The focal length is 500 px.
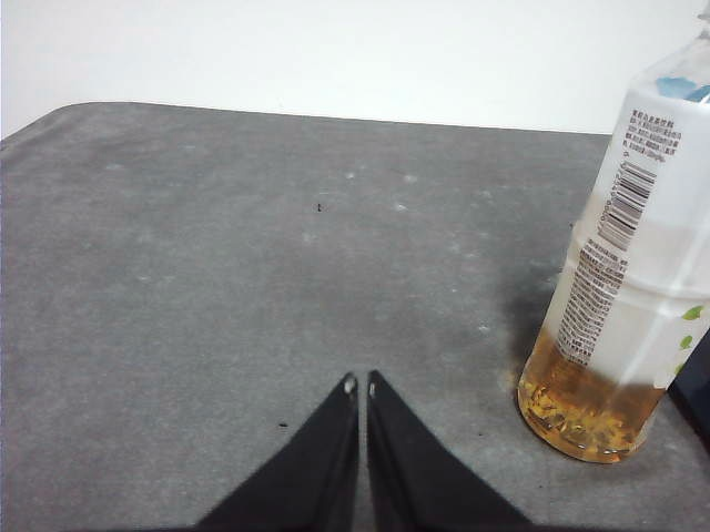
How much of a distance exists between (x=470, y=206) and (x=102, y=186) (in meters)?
0.347

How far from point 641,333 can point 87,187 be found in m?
0.460

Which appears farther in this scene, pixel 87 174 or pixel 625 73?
pixel 625 73

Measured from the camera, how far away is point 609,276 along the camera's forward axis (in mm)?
203

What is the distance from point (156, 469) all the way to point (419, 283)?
0.699 ft

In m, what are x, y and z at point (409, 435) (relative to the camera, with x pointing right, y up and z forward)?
(0.008, -0.030, 0.089)

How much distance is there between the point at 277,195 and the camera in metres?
0.481

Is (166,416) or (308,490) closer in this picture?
(308,490)

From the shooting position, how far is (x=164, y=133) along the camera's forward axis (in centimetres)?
60.1

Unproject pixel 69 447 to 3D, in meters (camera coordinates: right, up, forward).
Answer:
(-0.138, -0.085, 0.238)

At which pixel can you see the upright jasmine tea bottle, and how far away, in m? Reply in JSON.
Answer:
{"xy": [621, 277], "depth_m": 0.199}

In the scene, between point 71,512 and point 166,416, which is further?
point 166,416

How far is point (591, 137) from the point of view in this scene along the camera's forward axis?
0.703 m

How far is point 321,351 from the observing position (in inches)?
11.95

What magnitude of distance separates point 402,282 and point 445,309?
0.042 m

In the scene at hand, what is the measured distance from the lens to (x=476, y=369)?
30.1cm

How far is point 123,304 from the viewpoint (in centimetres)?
32.9

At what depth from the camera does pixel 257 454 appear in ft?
0.791
